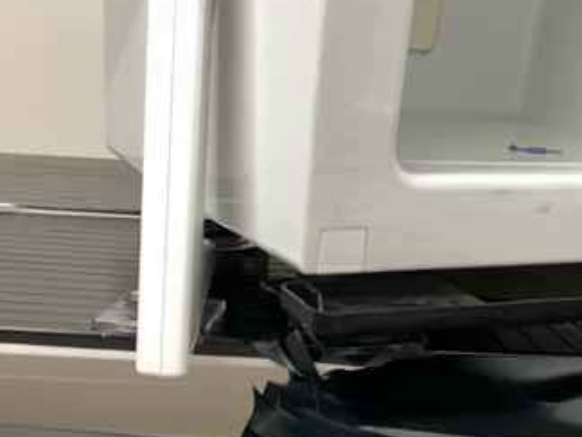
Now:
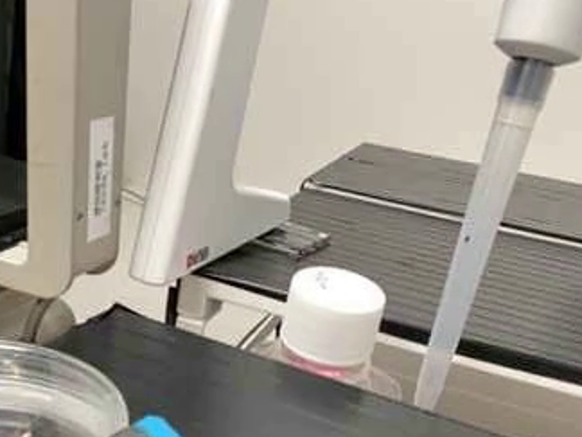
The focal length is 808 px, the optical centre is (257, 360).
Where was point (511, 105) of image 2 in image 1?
out of view
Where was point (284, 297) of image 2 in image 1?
out of view
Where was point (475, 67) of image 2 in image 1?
[73, 66]
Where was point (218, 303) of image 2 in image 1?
out of view
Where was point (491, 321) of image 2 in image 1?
out of view
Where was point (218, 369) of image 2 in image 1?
out of view
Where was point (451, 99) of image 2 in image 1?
[60, 100]
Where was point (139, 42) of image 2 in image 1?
out of view
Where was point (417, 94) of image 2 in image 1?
[25, 98]
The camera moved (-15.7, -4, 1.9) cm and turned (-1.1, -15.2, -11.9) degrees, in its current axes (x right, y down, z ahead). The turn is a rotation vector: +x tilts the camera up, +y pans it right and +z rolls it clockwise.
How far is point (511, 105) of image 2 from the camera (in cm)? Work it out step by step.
Same point in image 1: out of view, so can't triangulate
Depth ≈ 29.7 cm
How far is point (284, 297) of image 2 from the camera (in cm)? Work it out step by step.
Same point in image 1: out of view, so can't triangulate
Depth ≈ 38.9 cm
